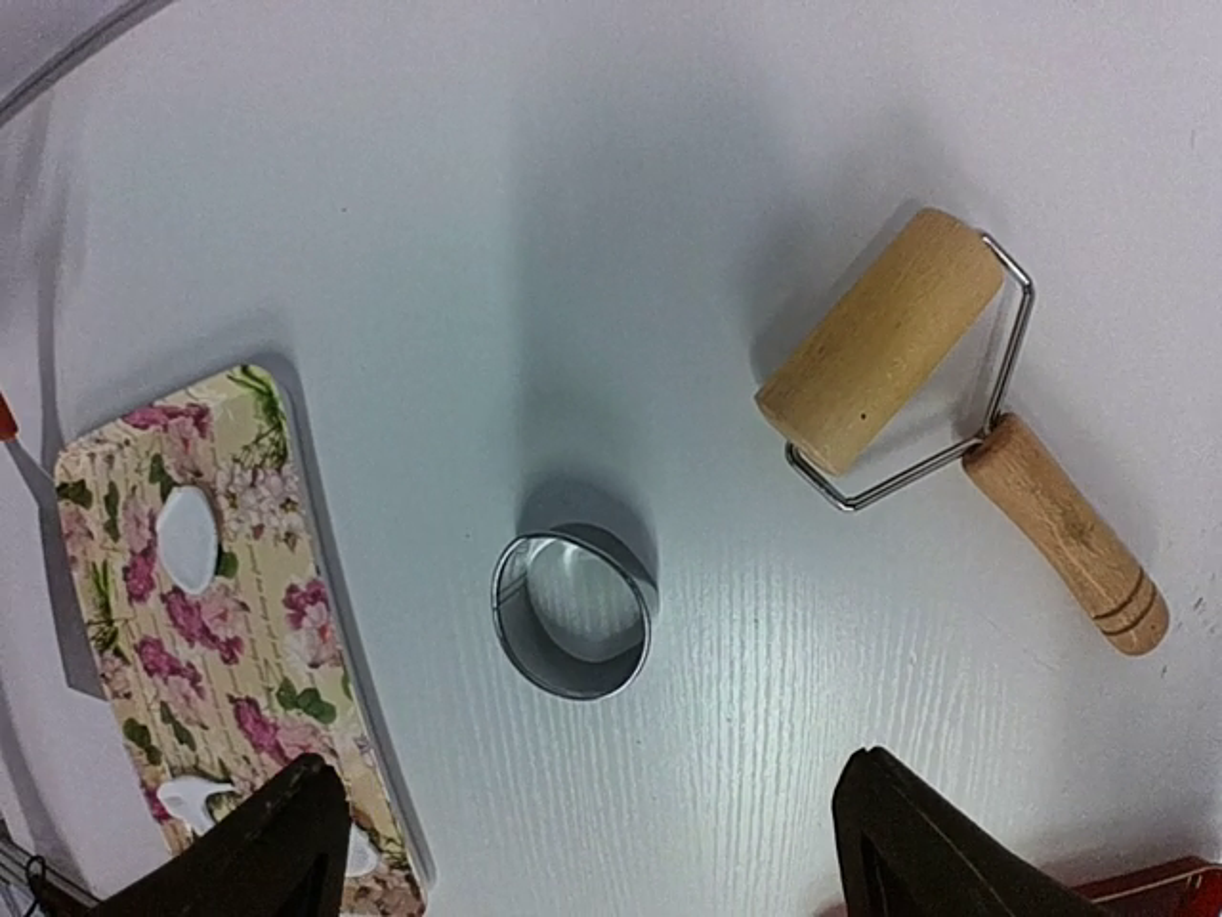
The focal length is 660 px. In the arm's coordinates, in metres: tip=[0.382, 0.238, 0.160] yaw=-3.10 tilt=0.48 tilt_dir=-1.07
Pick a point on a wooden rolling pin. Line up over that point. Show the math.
Wooden rolling pin: pixel (884, 339)
Where the gripper would land: (697, 577)
Error right in the picture: about 0.064 m
Error up in the picture: about 0.085 m
Picture right, in the arm's axes = (cos(yaw), sin(yaw)) = (cos(-3.10), sin(-3.10)) = (-0.999, -0.042)
Picture up, in the arm's axes = (-sin(yaw), cos(yaw)) = (0.042, -0.999)
Move = error right * picture right + error up * picture up = 0.064 * (-0.999, -0.042) + 0.085 * (0.042, -0.999) = (-0.060, -0.088) m
New position = tip + move = (0.382, 0.238) + (-0.060, -0.088) = (0.322, 0.150) m
Distance to move = sqrt((-0.060)^2 + (-0.088)^2) = 0.107 m
Lined up before the move (within 0.02 m)? 0.107 >= 0.02, so no
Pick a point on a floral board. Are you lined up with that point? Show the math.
Floral board: pixel (226, 682)
Where the gripper would land: (697, 577)
Error right in the picture: about -0.246 m
Error up in the picture: about -0.076 m
Picture right, in the arm's axes = (cos(yaw), sin(yaw)) = (cos(-3.10), sin(-3.10)) = (-0.999, -0.042)
Picture up, in the arm's axes = (-sin(yaw), cos(yaw)) = (0.042, -0.999)
Move = error right * picture right + error up * picture up = -0.246 * (-0.999, -0.042) + (-0.076) * (0.042, -0.999) = (0.243, 0.086) m
New position = tip + move = (0.382, 0.238) + (0.243, 0.086) = (0.625, 0.324) m
Distance to move = sqrt(0.243^2 + 0.086^2) = 0.258 m
Lined up (within 0.02 m)? 0.258 >= 0.02, so no
